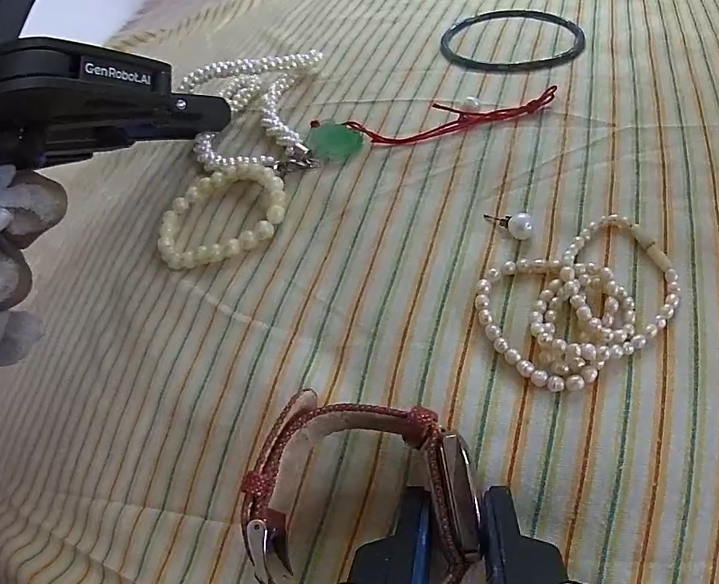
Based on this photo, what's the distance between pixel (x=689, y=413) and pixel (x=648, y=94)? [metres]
About 0.136 metres.
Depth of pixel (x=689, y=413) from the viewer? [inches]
It's roughly 4.0 inches from the lens.
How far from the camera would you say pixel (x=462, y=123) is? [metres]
It's 0.184 metres away.
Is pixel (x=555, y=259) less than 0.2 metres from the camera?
Yes.
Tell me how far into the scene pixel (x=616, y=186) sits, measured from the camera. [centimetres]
14.8 centimetres, roughly.
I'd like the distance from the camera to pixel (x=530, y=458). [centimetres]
It's about 11.1 centimetres away.
